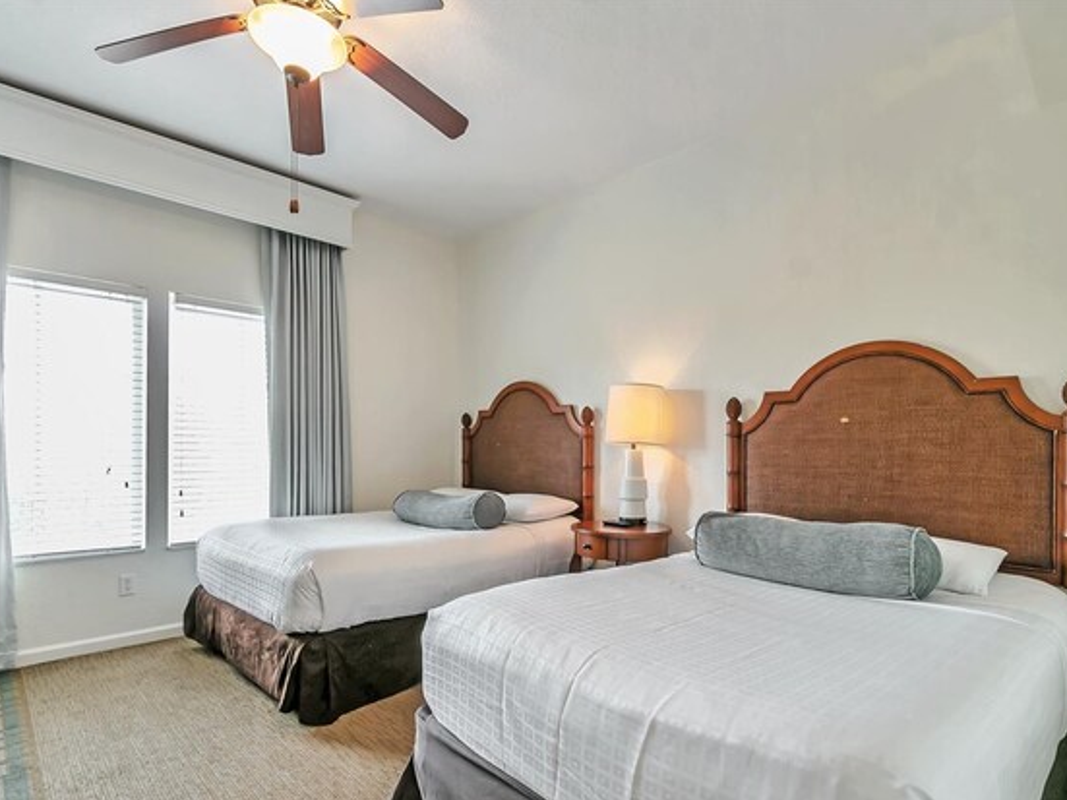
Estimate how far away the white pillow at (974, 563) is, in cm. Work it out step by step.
Endpoints: (939, 553), (1007, 553)
Physical span ~ 22.4 cm
Span in pixels = 1007 - 939 = 68 px
Focal length ~ 610 px
Distance = focal length * physical span / span in pixels = 610 * 22.4 / 68 = 200.9 cm
